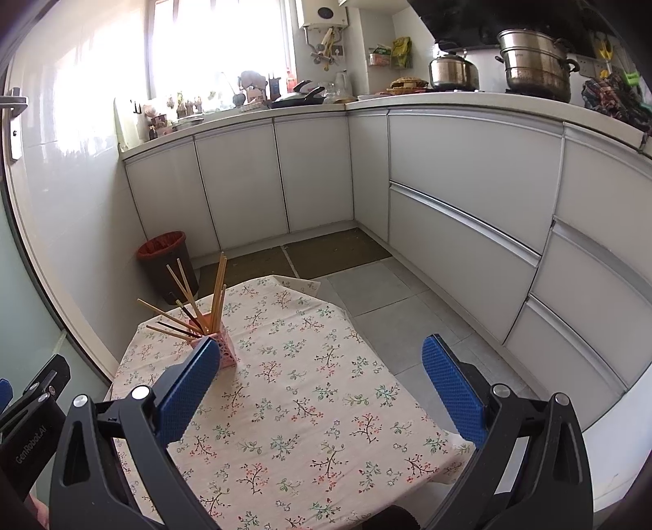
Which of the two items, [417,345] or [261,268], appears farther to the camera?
[261,268]

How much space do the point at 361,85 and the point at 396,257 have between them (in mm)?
1202

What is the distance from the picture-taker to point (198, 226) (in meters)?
1.213

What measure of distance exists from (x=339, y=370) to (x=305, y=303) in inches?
8.52

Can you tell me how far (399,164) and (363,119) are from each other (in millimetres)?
345

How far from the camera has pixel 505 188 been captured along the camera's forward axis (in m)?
0.495

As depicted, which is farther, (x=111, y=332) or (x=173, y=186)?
(x=173, y=186)

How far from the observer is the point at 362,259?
128.6cm

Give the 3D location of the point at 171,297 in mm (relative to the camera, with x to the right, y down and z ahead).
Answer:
(-736, 133, 1073)

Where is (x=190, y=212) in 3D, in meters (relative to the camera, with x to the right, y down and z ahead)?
(-0.681, -0.300, 1.161)

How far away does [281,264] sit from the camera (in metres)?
1.307

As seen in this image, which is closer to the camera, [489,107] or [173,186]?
[489,107]

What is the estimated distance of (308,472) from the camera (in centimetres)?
29.2

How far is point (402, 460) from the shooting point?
28.9cm

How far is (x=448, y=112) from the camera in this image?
577 millimetres

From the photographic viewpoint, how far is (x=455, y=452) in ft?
0.920

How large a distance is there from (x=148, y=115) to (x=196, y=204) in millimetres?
890
